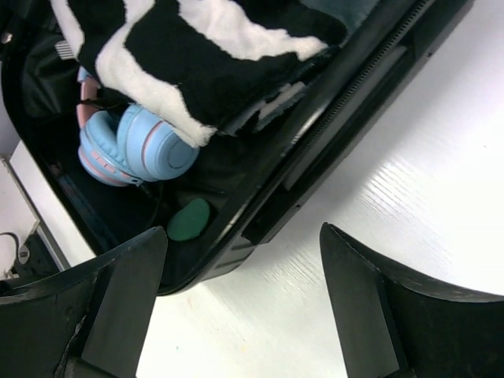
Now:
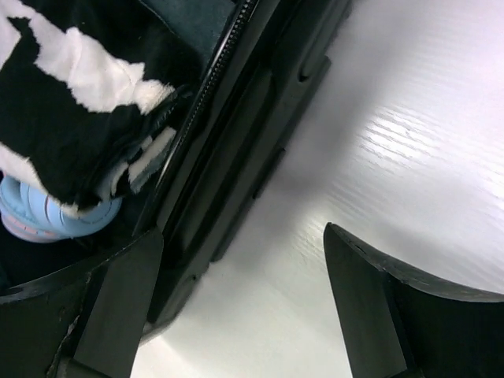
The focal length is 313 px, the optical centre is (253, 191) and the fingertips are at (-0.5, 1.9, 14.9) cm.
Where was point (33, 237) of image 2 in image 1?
[107, 177]
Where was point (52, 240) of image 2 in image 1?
[121, 183]
